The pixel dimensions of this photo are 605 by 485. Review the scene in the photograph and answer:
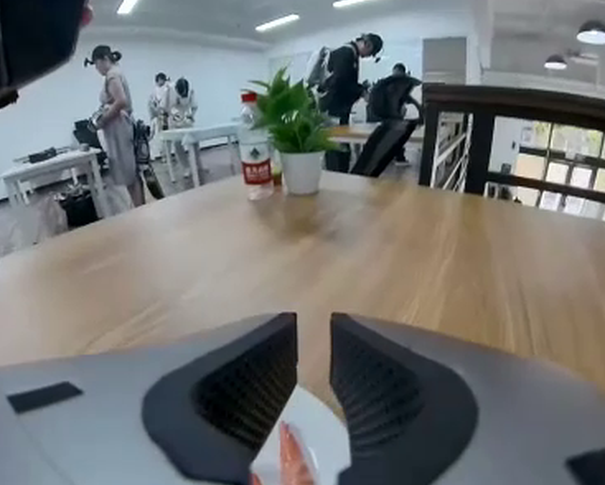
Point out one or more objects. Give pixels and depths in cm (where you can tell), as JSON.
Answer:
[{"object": "bottle", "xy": [256, 162], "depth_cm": 55.2}, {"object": "plate", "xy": [322, 437]}, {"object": "wooden desk", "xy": [523, 268], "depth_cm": 30.8}, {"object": "shrimp", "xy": [287, 466]}, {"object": "potted plant", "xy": [294, 131], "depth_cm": 53.6}]

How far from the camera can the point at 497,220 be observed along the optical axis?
0.44 m

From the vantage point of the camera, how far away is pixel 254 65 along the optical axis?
5.89 m

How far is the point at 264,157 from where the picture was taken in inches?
21.78

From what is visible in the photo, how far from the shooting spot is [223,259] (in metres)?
0.39

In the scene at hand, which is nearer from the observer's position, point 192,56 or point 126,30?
point 126,30

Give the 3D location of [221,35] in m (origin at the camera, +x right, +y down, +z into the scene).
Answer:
(-2.109, -5.055, 4.737)

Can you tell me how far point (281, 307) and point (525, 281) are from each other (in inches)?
13.27

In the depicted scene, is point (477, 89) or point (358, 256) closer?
point (358, 256)

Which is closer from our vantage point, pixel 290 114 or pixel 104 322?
pixel 104 322

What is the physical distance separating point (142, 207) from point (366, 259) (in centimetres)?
56.6

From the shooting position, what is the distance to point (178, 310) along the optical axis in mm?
292

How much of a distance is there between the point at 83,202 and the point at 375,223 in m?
3.48

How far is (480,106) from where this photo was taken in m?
0.55

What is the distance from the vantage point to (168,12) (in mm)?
3692

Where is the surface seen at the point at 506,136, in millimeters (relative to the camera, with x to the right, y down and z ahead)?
(6320, -3006, 5822)

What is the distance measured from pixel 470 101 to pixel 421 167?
27.1 cm

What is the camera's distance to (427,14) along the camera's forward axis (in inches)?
134.82
